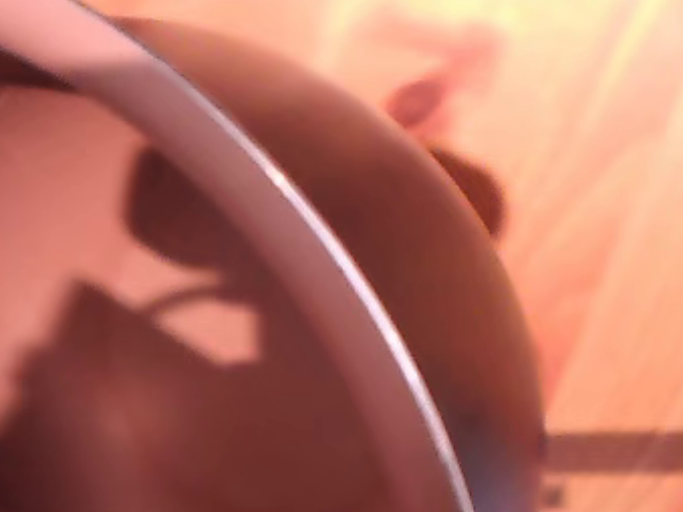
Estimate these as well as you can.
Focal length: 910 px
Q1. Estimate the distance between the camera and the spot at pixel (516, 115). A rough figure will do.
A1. 24 cm

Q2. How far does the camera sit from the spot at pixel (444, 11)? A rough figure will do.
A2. 24 cm

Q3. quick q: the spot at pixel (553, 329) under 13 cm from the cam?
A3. no

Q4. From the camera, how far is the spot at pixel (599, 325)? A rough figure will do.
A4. 26 cm

